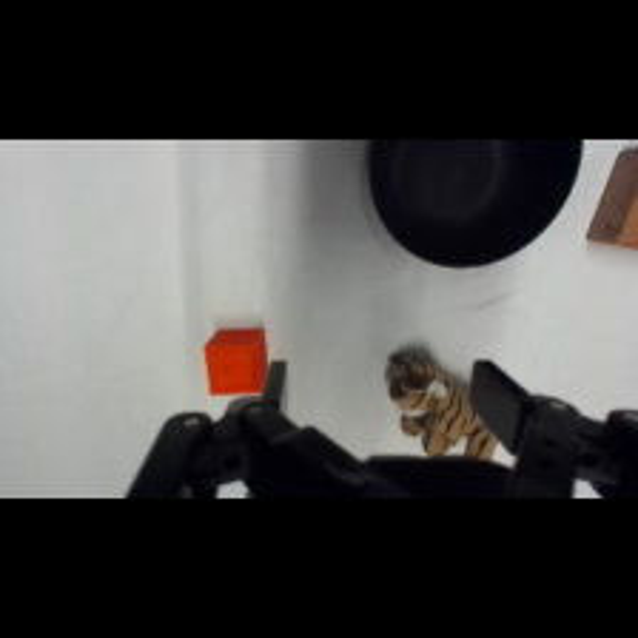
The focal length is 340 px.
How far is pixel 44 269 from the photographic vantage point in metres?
0.378

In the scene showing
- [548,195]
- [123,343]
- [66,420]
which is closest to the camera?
[548,195]

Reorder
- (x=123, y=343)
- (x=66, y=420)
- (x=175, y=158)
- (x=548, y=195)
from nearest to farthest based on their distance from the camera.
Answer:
(x=548, y=195) < (x=175, y=158) < (x=123, y=343) < (x=66, y=420)

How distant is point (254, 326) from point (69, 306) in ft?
0.689

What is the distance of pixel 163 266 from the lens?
37.7 cm

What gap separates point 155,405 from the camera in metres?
0.428

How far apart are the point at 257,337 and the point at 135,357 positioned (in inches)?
6.28

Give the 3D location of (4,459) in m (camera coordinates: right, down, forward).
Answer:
(-0.417, 0.181, 0.454)

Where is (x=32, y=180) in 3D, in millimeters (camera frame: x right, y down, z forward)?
(-293, -146, 352)

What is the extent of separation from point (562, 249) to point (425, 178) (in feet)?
0.555

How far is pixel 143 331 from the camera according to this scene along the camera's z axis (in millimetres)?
399

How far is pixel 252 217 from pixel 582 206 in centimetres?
34.3

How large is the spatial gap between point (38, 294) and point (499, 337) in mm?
527

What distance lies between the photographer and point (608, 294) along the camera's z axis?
1.259 feet

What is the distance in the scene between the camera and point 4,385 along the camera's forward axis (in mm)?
421

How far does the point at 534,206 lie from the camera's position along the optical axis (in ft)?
1.048

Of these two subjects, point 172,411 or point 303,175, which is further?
point 172,411

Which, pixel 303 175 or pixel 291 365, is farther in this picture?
pixel 291 365

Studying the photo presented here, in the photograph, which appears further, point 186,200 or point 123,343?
point 123,343

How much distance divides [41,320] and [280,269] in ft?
0.930

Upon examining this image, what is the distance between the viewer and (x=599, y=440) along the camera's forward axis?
0.348 ft

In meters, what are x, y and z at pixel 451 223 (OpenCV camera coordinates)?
(0.136, -0.104, 0.356)

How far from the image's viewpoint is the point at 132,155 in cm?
34.4
